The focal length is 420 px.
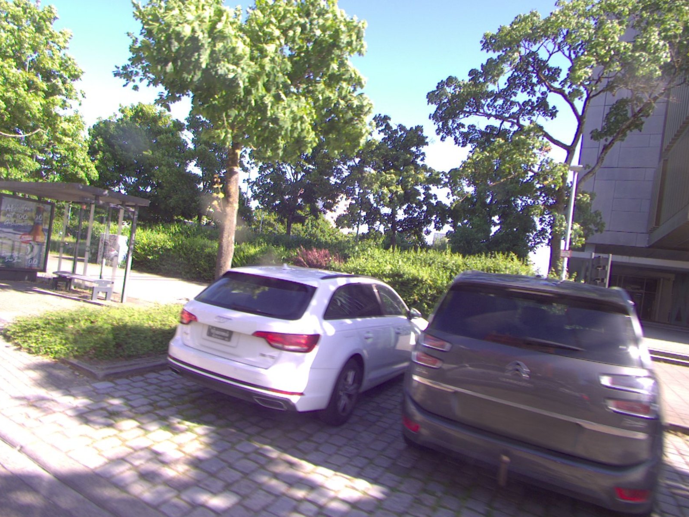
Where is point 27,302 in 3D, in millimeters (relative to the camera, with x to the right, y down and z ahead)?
(-6049, 809, 7759)

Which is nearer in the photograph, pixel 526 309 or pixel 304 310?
pixel 526 309

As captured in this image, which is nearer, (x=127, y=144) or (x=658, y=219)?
(x=658, y=219)

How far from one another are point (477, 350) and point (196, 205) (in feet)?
81.1

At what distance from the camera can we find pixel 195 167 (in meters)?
26.3

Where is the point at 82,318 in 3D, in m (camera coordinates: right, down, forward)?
(-3.36, 0.73, 5.25)

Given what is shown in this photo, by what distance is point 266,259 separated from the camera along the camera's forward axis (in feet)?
53.1

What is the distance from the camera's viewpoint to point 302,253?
1618 centimetres

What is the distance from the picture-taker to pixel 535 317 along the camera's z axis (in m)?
3.26

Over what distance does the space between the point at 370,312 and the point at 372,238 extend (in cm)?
1348

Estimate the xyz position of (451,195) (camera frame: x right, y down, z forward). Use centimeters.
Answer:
(368, -208, 1494)

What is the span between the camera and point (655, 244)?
2388 cm

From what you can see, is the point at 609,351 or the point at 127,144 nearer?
the point at 609,351

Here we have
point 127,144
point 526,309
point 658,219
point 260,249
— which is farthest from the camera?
point 127,144

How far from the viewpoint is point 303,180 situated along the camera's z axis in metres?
23.0

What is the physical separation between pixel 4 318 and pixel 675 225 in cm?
2371

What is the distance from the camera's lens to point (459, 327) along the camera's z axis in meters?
3.30

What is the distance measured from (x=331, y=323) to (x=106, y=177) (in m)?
28.0

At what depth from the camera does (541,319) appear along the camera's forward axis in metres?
3.34

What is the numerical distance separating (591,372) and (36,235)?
12.9m

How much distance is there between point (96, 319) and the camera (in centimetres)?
534

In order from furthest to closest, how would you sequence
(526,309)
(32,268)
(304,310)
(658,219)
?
(658,219), (32,268), (304,310), (526,309)

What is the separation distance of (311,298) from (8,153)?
25.3m
